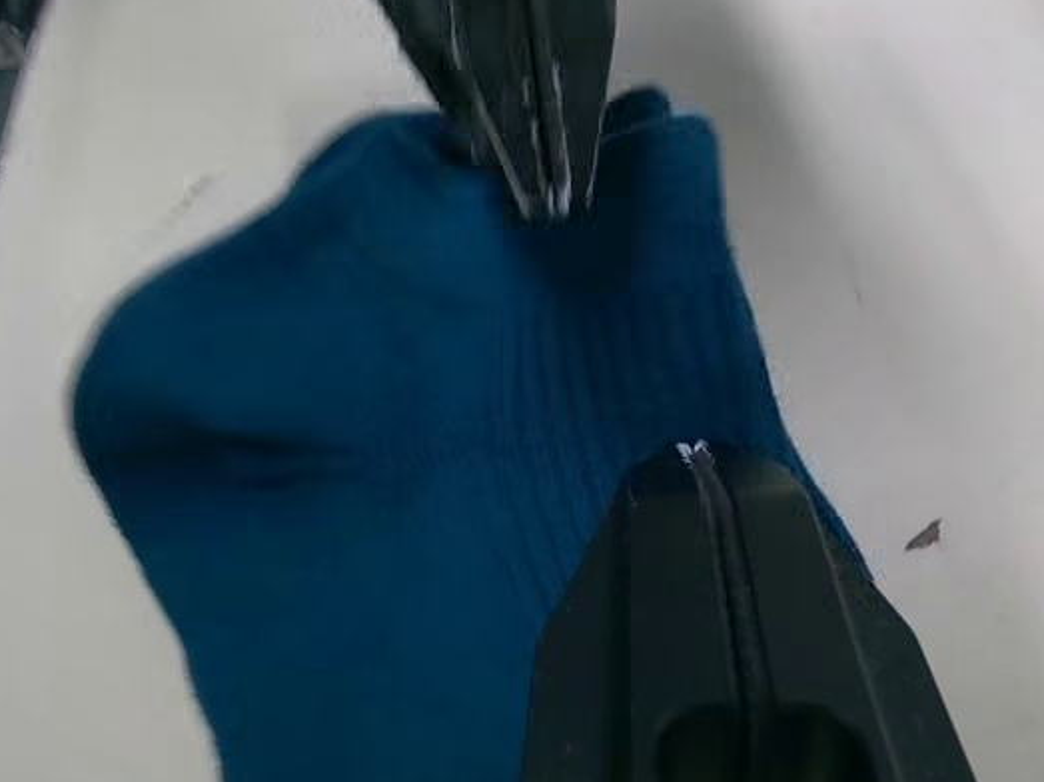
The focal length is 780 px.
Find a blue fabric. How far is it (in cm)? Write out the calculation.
Pixel: (362, 423)
Edges: (148, 582), (756, 339)
Span in the image = √((756 − 148)² + (582 − 339)²) = 655 px
Real span ≈ 9.4 cm
Distance = focal length × real span ÷ span in the image = 780 × 9.4 ÷ 655 = 11.2 cm
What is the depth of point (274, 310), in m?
0.118
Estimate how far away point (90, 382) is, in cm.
11.1
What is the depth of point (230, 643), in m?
0.102
